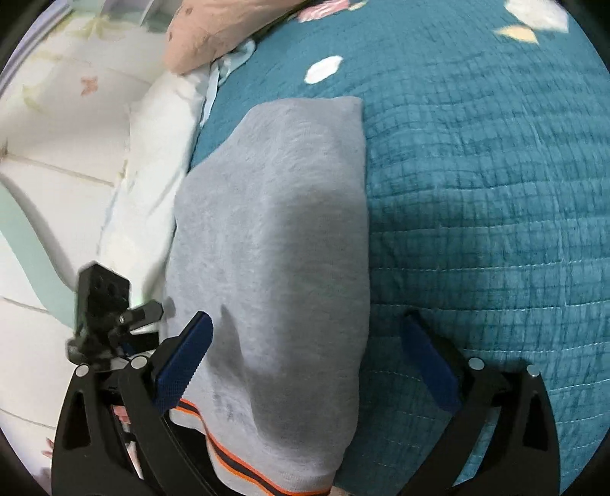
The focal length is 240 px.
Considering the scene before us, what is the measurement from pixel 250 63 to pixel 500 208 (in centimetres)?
41.7

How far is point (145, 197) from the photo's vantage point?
0.33 meters

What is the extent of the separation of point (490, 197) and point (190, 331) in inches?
5.70

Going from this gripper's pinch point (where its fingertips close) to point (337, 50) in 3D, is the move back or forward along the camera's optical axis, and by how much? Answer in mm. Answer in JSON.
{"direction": "forward", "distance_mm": 40}

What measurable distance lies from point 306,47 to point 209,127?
0.700 feet

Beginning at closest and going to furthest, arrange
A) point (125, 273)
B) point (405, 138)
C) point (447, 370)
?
point (447, 370) → point (405, 138) → point (125, 273)

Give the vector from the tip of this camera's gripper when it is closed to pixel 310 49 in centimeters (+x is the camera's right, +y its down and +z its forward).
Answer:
(0.5, -26.9, 7.1)

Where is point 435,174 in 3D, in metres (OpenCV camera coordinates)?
(0.064, -0.037, 0.100)

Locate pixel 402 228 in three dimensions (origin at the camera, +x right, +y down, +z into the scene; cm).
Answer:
(4.7, -1.0, 10.8)

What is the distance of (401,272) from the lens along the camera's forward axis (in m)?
0.10

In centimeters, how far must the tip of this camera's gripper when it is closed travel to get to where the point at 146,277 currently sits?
31.6

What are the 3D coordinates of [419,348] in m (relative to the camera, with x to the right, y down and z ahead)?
(0.046, 0.040, 0.081)

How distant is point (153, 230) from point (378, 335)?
1.199 feet

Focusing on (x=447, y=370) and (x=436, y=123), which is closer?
(x=447, y=370)

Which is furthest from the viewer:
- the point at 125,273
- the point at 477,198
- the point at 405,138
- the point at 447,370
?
the point at 125,273

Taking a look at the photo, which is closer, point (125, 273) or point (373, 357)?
point (373, 357)

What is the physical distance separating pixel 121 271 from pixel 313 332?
0.40 m

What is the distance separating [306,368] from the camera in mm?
87

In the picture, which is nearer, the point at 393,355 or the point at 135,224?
the point at 393,355

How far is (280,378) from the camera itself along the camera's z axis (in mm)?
86

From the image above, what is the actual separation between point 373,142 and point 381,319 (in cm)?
10.0

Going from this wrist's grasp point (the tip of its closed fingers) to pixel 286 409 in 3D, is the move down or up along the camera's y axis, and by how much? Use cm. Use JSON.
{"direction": "down", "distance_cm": 3.2}

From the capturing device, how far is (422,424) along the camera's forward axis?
0.254 ft

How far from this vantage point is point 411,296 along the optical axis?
0.10m

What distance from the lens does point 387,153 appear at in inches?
4.72

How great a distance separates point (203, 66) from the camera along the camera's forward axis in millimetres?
351

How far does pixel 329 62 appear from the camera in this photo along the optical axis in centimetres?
17.2
